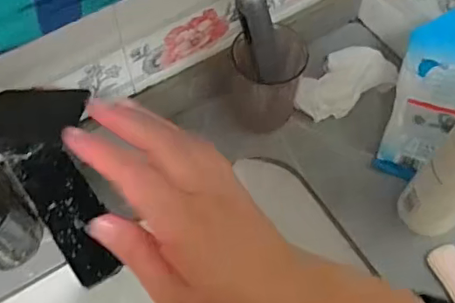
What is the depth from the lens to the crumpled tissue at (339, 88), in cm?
56.7
